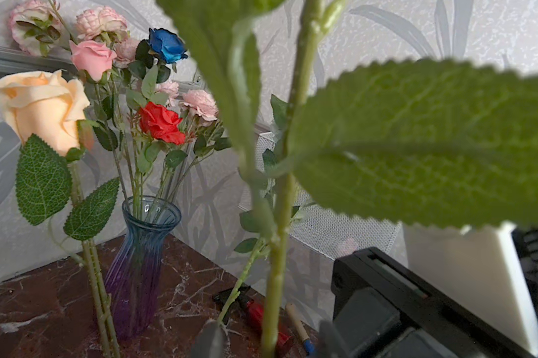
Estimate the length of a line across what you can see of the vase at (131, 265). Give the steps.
Physical size ≈ 8.2 cm
Opposite edges: (113, 260), (160, 273)
Size in the image = √((160 − 113)² + (273 − 260)²) = 49 px
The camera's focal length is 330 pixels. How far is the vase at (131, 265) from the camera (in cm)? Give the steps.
Distance from the camera = focal length × physical size ÷ size in the image = 330 × 8.2 ÷ 49 = 55.2 cm
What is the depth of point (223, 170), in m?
0.933
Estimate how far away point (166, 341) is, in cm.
61.4
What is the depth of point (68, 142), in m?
0.222
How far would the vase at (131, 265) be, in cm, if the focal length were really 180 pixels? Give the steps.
Distance from the camera = focal length × physical size ÷ size in the image = 180 × 8.2 ÷ 49 = 30.1 cm
